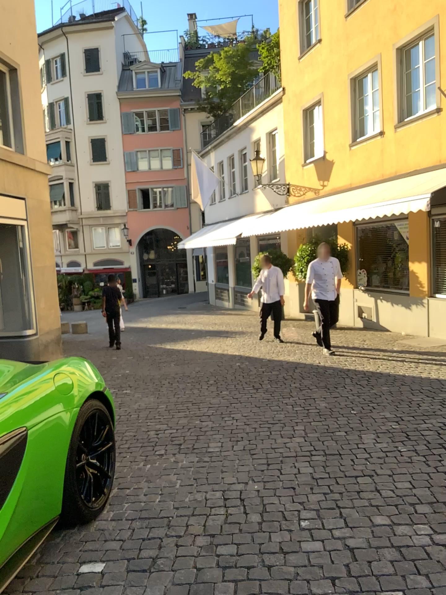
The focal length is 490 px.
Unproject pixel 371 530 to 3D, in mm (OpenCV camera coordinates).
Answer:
(749, 1195, 2475)

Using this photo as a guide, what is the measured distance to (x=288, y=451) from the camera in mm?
3719

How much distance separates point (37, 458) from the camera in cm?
234

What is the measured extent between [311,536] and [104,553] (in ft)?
3.39

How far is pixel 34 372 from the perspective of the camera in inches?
105

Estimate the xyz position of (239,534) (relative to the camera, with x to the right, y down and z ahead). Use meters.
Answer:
(0.09, 1.25, 2.54)

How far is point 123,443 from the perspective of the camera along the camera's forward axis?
4.15 metres

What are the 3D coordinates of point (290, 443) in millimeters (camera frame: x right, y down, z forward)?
(534, 1194, 3863)

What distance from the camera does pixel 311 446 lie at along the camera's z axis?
378 cm

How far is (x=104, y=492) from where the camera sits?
9.91 feet

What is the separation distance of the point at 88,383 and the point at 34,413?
40cm

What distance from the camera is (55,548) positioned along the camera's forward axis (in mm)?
2561

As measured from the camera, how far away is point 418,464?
10.7 feet

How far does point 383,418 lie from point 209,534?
7.21ft

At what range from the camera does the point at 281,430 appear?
4.22 m
